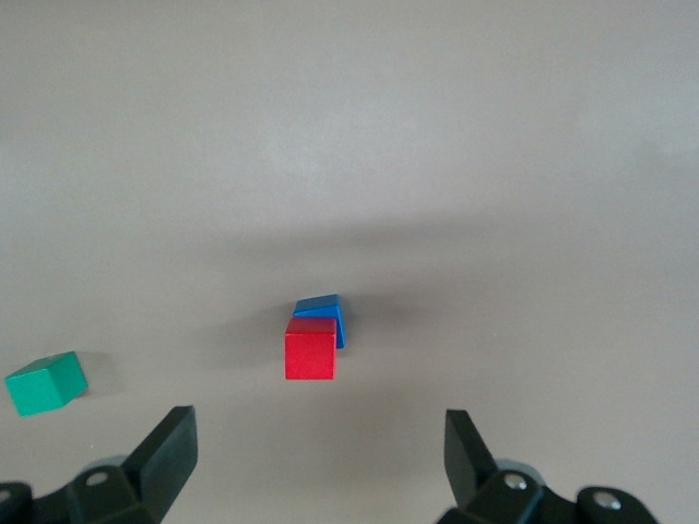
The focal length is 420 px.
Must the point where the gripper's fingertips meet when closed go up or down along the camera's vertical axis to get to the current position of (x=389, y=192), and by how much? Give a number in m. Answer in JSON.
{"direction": "up", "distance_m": 0.140}

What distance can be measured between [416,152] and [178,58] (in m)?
0.275

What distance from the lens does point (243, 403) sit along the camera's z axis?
0.521m

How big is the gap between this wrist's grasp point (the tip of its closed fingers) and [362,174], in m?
0.352

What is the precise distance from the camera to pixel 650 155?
0.483 meters

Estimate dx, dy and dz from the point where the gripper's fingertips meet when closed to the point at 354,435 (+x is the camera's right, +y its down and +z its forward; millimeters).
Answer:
(13, 157, 370)

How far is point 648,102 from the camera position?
472 millimetres

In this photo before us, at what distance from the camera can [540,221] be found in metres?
0.492

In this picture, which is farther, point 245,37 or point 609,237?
point 609,237

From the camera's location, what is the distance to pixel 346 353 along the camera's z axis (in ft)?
1.686

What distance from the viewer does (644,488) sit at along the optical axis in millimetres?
562

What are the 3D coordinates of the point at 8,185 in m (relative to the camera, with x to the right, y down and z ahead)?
(-0.382, -0.088, 0.465)

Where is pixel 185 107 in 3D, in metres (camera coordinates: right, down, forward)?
(-0.182, -0.170, 0.456)

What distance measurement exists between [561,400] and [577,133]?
327 millimetres

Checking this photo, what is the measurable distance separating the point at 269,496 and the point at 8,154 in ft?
1.668

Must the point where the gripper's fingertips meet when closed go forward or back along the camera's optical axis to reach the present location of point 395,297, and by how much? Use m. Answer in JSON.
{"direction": "forward", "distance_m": 0.339}

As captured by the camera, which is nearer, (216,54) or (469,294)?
(216,54)

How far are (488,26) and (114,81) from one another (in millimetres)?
407

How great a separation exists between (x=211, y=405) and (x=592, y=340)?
48.0cm

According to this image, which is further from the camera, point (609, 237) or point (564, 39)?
point (609, 237)

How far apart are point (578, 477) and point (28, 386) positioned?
2.223 feet

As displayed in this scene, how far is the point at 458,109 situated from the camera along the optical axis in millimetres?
466

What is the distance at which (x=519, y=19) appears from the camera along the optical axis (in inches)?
17.78

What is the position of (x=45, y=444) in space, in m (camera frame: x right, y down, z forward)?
(-0.383, 0.226, 0.523)

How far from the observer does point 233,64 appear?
1.478ft
